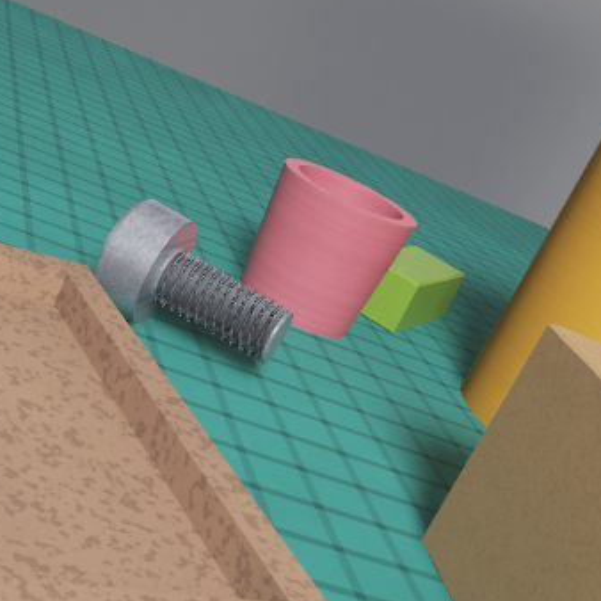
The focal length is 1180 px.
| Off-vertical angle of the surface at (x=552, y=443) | 0 degrees |
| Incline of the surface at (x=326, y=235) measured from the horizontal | 85 degrees |
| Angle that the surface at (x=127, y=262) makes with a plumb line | 9 degrees |
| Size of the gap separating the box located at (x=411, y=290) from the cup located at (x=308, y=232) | 1.4 cm |
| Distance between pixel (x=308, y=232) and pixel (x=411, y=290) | 6.2 cm |
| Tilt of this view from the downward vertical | 75 degrees |
